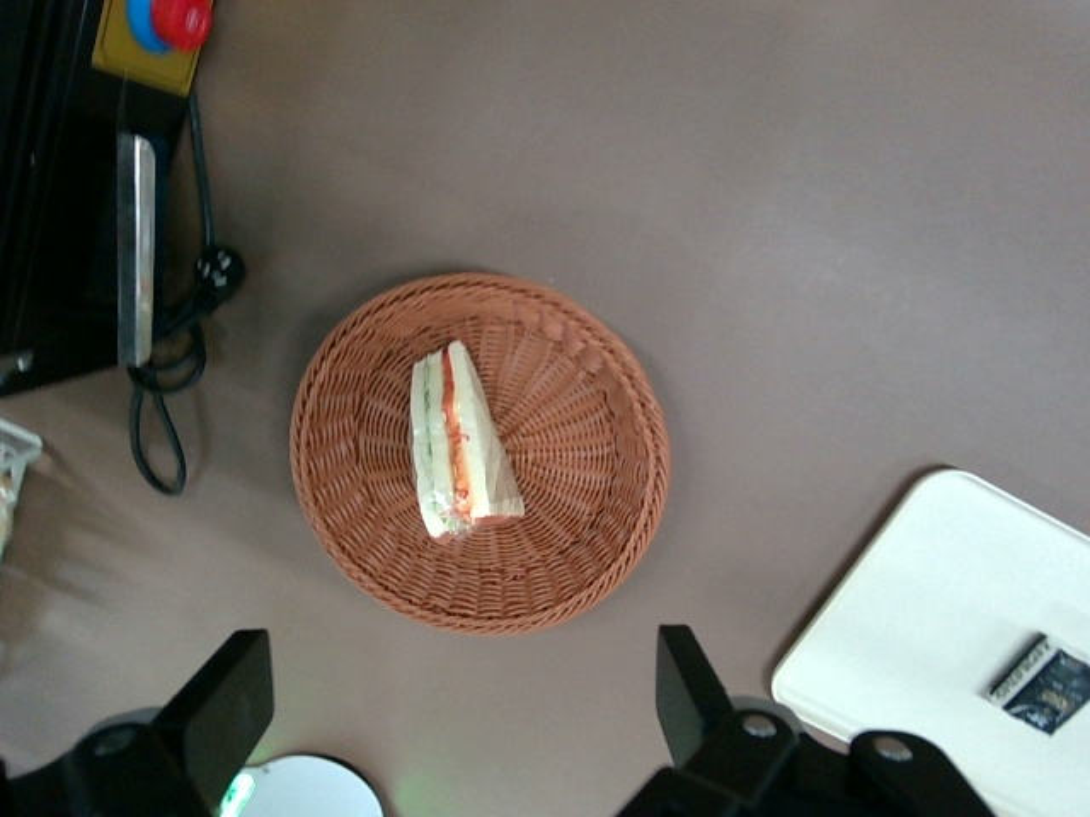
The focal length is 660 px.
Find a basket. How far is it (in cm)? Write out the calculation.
Pixel: (579, 564)
Endpoints: (323, 344), (634, 562)
Apparent span = √((634 - 323)² + (562 - 344)²) = 380 px
Physical span ≈ 28.9 cm
Depth = focal length × physical span / apparent span = 660 × 28.9 / 380 = 50.2 cm
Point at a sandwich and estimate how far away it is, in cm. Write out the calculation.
Pixel: (457, 446)
Endpoints: (410, 452), (493, 426)
Apparent span = √((493 - 410)² + (452 - 426)²) = 87 px
Physical span ≈ 6.3 cm
Depth = focal length × physical span / apparent span = 660 × 6.3 / 87 = 47.8 cm
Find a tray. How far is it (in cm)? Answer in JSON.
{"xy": [920, 632], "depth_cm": 57.4}
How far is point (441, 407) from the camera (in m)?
0.479
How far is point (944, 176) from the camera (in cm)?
47.4
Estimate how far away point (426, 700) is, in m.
0.638
